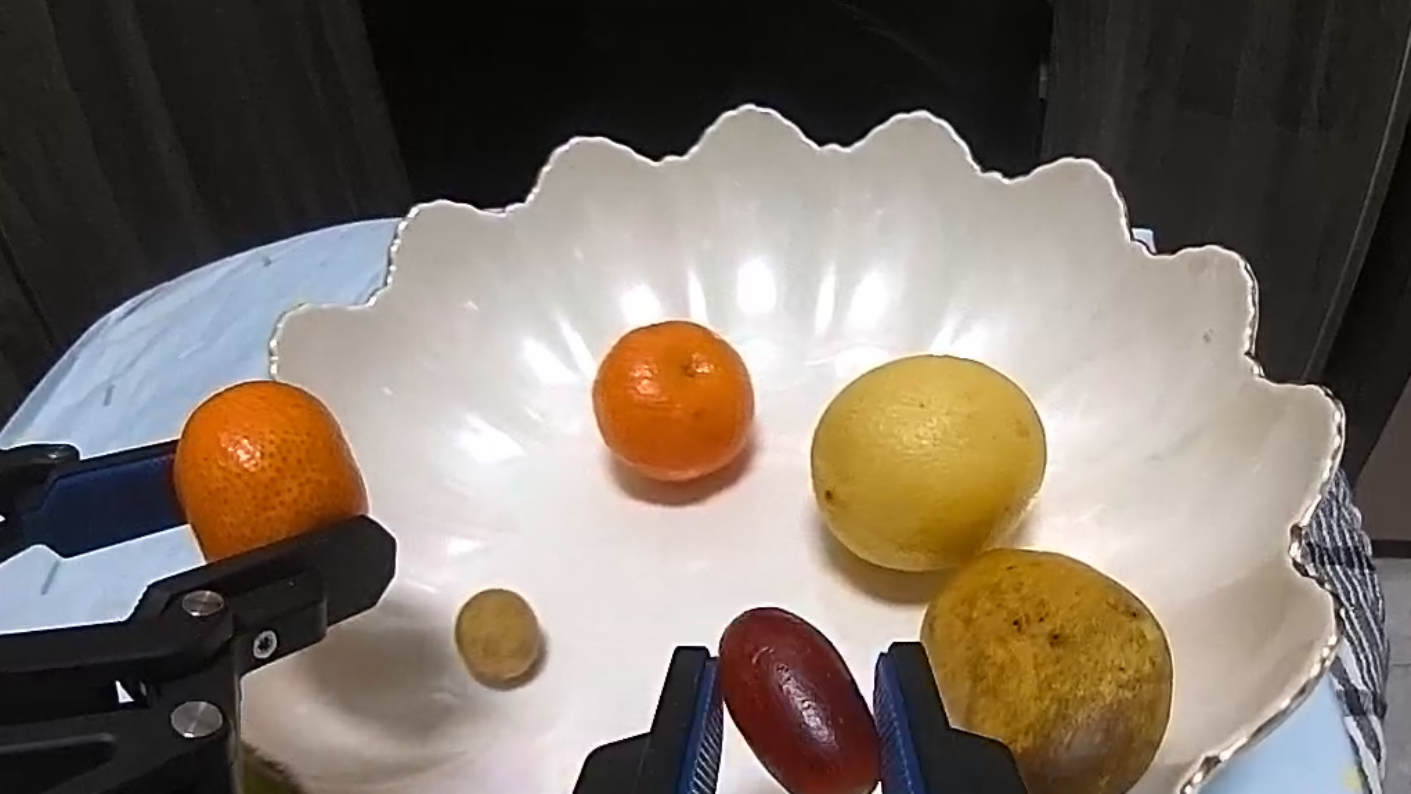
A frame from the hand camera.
Can I get the width of the lemon located at (933,447) (m)? Round it.
Probably around 0.06 m.
hey which is further back, the white scalloped bowl located at (825,259) or the lemon located at (933,447)
Probably the white scalloped bowl.
